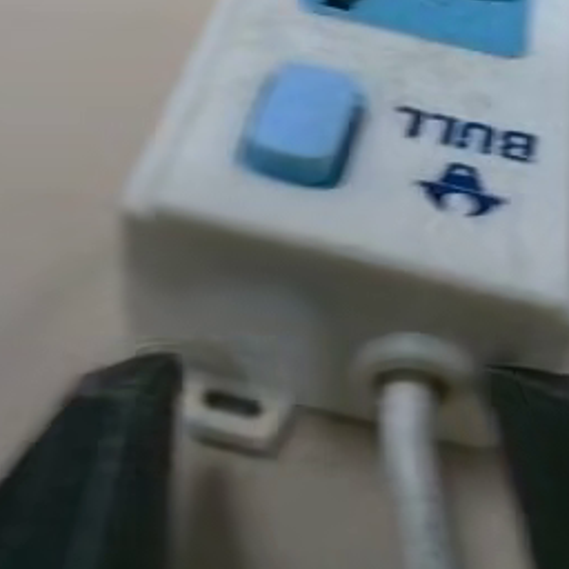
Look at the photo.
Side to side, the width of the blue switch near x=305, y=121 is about 0.013 meters.
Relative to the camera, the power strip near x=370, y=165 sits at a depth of 0.109 meters.
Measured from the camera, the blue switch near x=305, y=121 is 0.108 meters away.
